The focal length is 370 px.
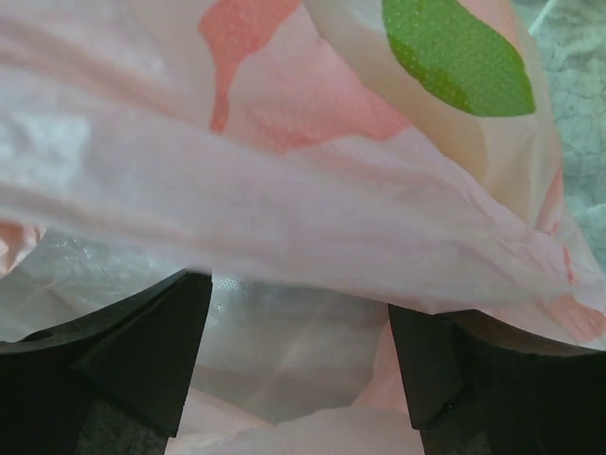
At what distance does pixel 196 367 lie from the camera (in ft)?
0.630

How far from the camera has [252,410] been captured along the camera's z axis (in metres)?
0.198

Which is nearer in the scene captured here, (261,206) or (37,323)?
(261,206)

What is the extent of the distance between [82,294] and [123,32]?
0.117m

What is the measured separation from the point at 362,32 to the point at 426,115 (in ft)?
0.130

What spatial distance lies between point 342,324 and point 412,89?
0.360ft

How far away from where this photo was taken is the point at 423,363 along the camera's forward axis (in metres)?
0.101

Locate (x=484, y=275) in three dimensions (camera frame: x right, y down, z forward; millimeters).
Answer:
(65, 18, 138)

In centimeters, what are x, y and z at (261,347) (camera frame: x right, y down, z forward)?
(-2.4, 6.1, 18.7)

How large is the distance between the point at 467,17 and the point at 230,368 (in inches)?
7.40

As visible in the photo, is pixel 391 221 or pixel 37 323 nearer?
pixel 391 221

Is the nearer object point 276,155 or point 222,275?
point 276,155

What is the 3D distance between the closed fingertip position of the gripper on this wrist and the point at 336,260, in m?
0.016

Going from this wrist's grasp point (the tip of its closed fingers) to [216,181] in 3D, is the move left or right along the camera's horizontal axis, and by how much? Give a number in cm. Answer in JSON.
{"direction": "left", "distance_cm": 3.3}

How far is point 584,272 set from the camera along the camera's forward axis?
0.157 metres

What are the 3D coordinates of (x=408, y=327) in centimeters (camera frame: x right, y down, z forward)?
(3.1, 3.2, 11.7)

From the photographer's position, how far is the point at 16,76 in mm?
142

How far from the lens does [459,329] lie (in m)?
0.082

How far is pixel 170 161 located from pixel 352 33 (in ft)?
0.285

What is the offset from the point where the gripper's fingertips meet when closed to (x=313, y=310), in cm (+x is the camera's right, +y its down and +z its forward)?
(0.7, 2.2, 3.0)

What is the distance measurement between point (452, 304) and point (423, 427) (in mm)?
35

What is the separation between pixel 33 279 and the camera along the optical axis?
172 millimetres

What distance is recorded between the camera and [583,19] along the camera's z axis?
0.138 meters

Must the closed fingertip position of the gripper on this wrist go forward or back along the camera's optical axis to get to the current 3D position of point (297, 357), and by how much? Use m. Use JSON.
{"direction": "forward", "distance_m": 0.038}

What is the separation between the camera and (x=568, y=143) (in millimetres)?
151
